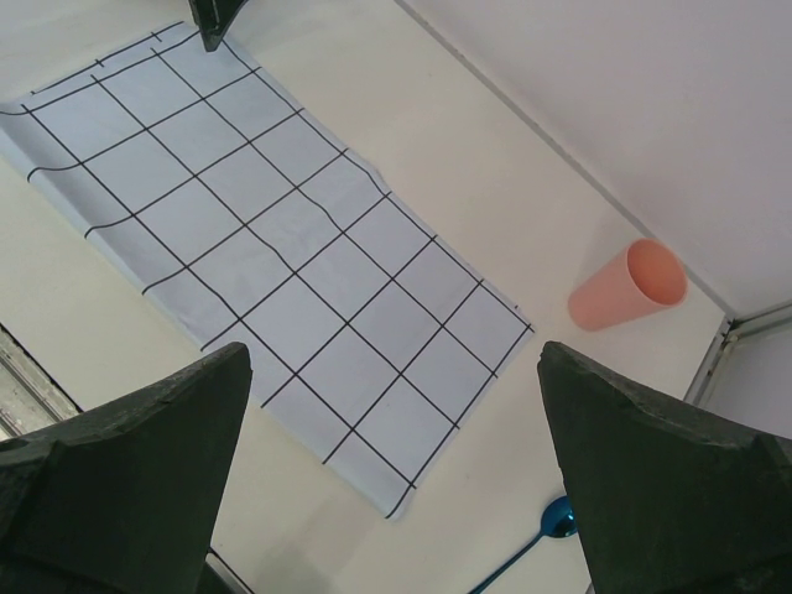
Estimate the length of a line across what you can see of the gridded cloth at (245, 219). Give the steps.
Physical size ≈ 60.4 cm
Edge pixels: (88, 68), (459, 424)
Apparent size = √((459 − 88)² + (424 − 68)²) = 514 px
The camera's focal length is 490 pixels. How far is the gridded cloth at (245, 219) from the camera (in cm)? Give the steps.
Distance from the camera = focal length × physical size / apparent size = 490 × 60.4 / 514 = 57.6 cm
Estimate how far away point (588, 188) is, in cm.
75.7
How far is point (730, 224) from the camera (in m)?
0.69
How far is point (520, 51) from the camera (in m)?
0.73
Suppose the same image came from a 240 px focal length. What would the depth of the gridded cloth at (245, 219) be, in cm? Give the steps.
Distance from the camera = focal length × physical size / apparent size = 240 × 60.4 / 514 = 28.2 cm
